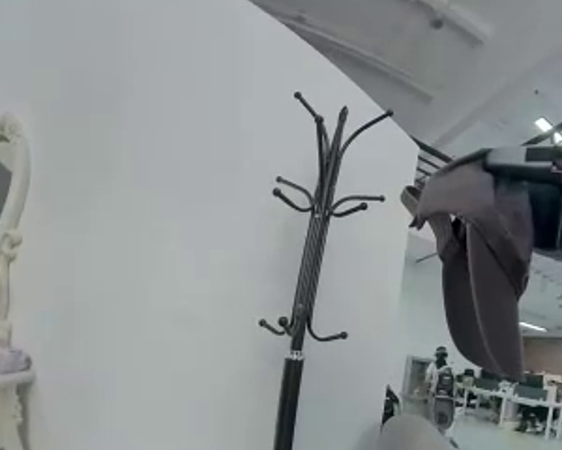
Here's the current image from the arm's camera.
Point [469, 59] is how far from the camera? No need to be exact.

4.0 m.

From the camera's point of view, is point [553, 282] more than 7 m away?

nope

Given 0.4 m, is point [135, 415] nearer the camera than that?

nope

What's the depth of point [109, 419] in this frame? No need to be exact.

Around 0.8 m.

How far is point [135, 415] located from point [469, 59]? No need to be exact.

Somewhere around 5.9 m.

